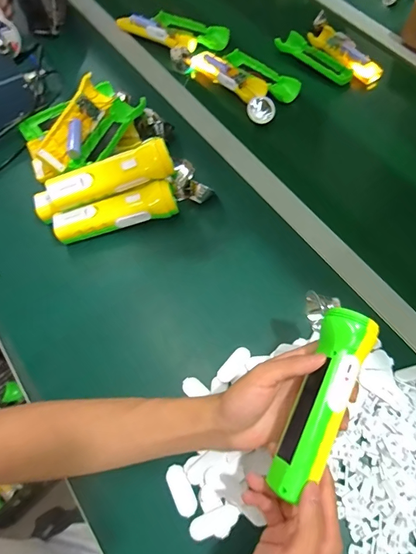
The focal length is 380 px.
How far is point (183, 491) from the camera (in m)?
0.397
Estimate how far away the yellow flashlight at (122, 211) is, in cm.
53.2
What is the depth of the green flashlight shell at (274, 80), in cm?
71.2
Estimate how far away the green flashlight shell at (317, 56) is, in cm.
73.9
